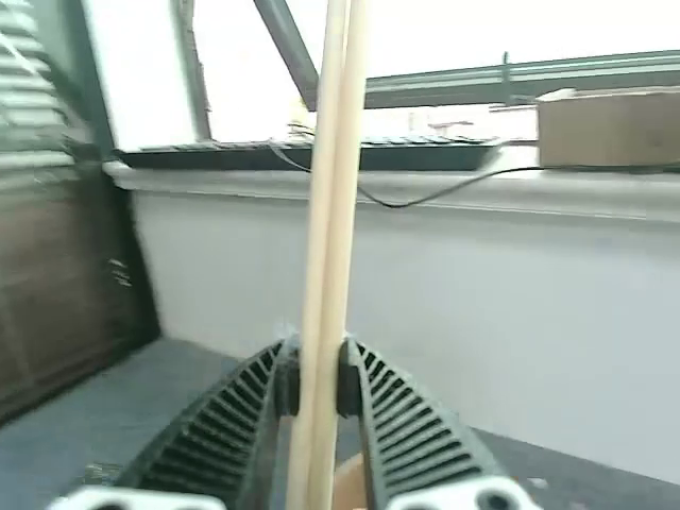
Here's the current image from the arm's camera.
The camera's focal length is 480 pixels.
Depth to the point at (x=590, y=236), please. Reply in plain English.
Looking through the camera, the point at (x=590, y=236) is about 37.4 cm away.
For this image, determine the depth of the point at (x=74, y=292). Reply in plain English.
The point at (x=74, y=292) sits 62.4 cm from the camera.
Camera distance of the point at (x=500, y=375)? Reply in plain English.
Measured from the camera, the point at (x=500, y=375) is 45.6 cm away.
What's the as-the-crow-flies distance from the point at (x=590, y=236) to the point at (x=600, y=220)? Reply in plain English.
The Euclidean distance from the point at (x=590, y=236) to the point at (x=600, y=220) measures 1.5 cm.
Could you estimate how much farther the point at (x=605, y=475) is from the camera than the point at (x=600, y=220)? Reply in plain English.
The point at (x=605, y=475) is more remote from the camera than the point at (x=600, y=220) by 6.5 cm.
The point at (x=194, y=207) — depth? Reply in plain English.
Relative to the camera, the point at (x=194, y=207) sits at a depth of 59.8 cm.
